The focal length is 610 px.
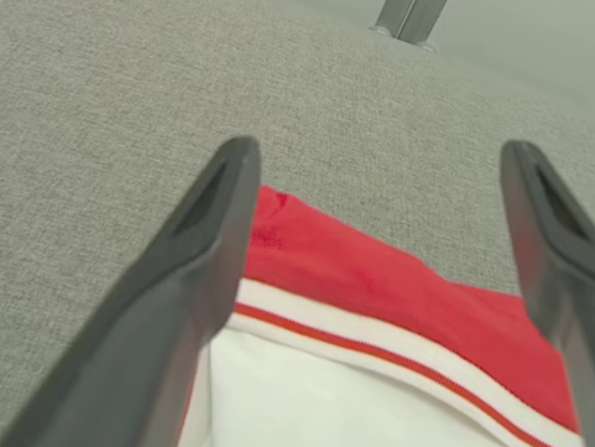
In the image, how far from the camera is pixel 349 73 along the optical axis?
37.1 cm

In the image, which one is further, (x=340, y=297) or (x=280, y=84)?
(x=280, y=84)

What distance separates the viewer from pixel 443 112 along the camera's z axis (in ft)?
1.220

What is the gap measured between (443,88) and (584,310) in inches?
13.63

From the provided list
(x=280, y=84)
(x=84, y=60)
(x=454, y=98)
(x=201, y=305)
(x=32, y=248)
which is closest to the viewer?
(x=201, y=305)

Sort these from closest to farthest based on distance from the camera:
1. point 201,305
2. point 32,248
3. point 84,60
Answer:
point 201,305 < point 32,248 < point 84,60

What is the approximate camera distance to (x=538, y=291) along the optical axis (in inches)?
3.32

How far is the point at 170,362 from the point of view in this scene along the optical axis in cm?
7.3

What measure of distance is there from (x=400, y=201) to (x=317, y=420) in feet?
0.413

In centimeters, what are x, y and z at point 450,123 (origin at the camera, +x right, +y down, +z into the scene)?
(9.6, -6.2, 36.2)

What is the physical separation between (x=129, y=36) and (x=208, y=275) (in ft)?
0.908

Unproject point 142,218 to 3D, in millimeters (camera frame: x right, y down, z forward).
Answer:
(-59, -3, 244)

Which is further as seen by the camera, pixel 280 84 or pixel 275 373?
pixel 280 84

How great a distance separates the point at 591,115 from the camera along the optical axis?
17.86 inches

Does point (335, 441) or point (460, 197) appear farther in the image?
point (460, 197)

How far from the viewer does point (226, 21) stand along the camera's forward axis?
1.220ft

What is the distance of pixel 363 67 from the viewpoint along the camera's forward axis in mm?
382

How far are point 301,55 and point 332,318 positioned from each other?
0.664ft

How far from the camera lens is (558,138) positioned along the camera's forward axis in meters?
0.401

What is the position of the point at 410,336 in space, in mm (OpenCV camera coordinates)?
(41, 40, 222)

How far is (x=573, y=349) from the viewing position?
0.076m

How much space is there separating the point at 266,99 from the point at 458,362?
0.170 meters

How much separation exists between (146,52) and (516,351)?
23.2cm
